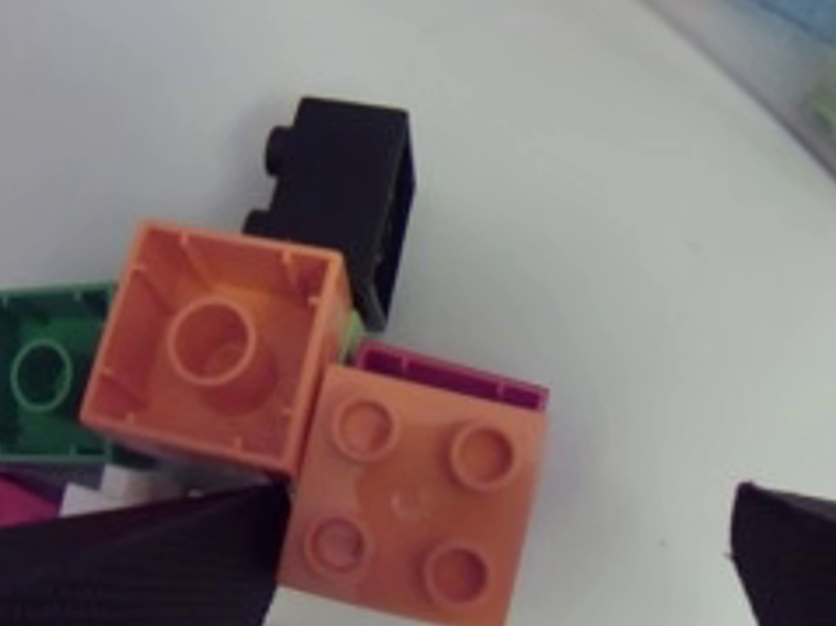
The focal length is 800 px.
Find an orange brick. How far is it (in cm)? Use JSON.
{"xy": [418, 484], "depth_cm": 10.2}
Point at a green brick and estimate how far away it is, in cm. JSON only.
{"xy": [36, 323], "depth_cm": 13.2}
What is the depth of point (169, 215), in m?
0.15
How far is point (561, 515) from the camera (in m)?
0.14
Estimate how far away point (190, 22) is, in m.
0.17
